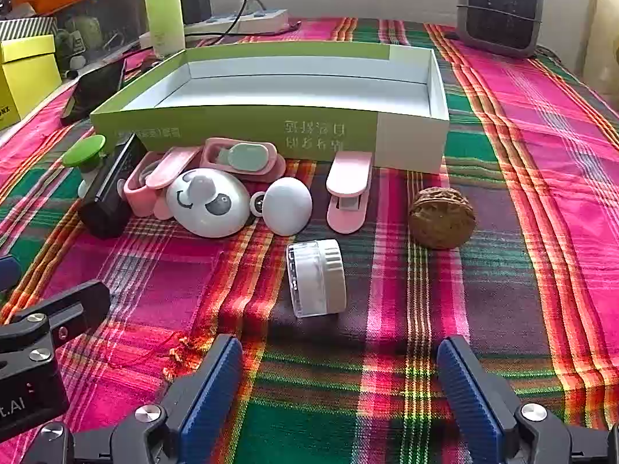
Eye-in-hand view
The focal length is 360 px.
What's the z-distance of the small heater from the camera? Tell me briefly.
The depth of the small heater is 0.350 metres.

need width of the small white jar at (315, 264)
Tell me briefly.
The small white jar at (315, 264) measures 0.020 metres across.

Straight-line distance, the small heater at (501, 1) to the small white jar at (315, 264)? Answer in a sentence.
Measured in 3D, the distance from the small heater at (501, 1) to the small white jar at (315, 264) is 0.468 metres.

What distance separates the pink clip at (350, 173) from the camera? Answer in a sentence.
The depth at the pink clip at (350, 173) is 0.160 metres.

